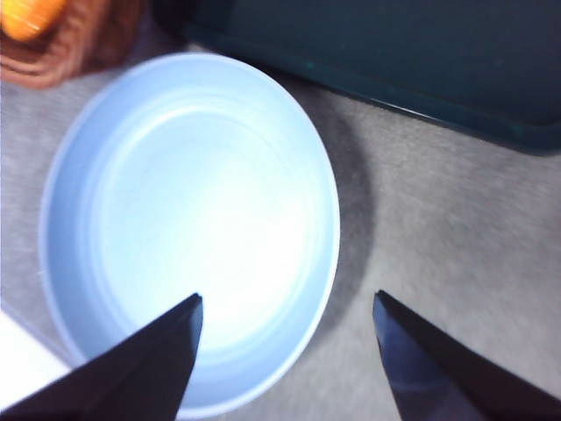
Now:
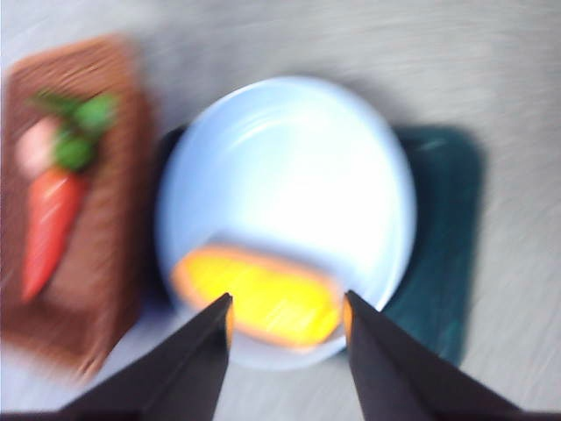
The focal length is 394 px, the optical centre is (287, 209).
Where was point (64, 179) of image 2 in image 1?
out of view
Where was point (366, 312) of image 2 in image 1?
on the gripper
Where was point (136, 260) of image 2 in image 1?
out of view
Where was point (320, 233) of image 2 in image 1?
out of view
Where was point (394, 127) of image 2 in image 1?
out of view
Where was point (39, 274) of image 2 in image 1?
out of view
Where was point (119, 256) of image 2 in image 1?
out of view
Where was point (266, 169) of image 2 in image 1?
out of view
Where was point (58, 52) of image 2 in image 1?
out of view
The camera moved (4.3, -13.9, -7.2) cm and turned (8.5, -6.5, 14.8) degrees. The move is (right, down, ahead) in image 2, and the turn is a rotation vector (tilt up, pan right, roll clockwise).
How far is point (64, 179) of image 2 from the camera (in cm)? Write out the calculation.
In image 1: out of view, so can't triangulate
Depth ≈ 37.6 cm
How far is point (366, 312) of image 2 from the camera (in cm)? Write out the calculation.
In image 1: it moves with the camera, so can't triangulate
Depth ≈ 10.5 cm
